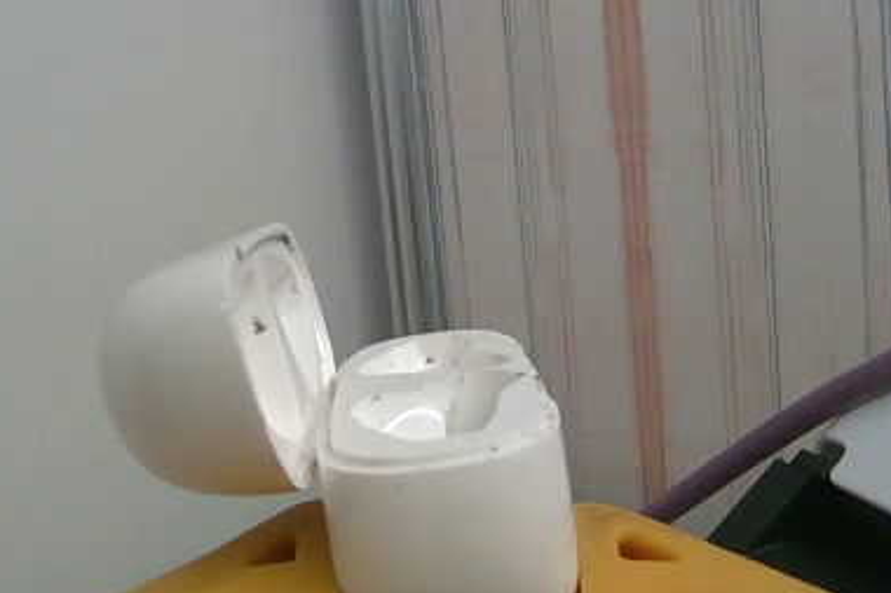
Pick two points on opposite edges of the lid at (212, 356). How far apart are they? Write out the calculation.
Actual span ~ 2.2 cm
Opposite edges: (184, 259), (253, 493)
Apparent span = sqrt((253 - 184)**2 + (493 - 259)**2) = 244 px
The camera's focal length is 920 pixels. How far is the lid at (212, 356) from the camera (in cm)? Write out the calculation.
Depth = focal length * actual span / apparent span = 920 * 2.2 / 244 = 8.3 cm
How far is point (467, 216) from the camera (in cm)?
93.5
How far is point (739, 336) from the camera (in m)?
0.79
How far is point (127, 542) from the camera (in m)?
0.76
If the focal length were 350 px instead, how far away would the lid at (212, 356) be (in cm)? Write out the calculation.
Depth = focal length * actual span / apparent span = 350 * 2.2 / 244 = 3.2 cm
